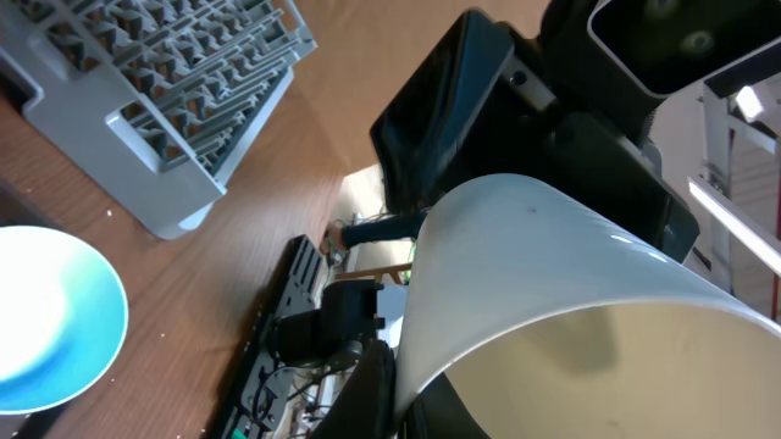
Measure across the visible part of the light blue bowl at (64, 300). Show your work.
True span ≈ 11.5 cm
Opposite edges: (64, 233), (64, 401)
Span in the image = 401 - 233 = 168 px
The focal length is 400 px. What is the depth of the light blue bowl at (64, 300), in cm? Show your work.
Distance = focal length × true span / span in the image = 400 × 11.5 / 168 = 27.4 cm
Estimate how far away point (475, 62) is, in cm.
13.2
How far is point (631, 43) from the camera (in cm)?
14.3
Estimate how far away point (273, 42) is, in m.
0.703
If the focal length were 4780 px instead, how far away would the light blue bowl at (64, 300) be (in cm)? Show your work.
Distance = focal length × true span / span in the image = 4780 × 11.5 / 168 = 327.2 cm
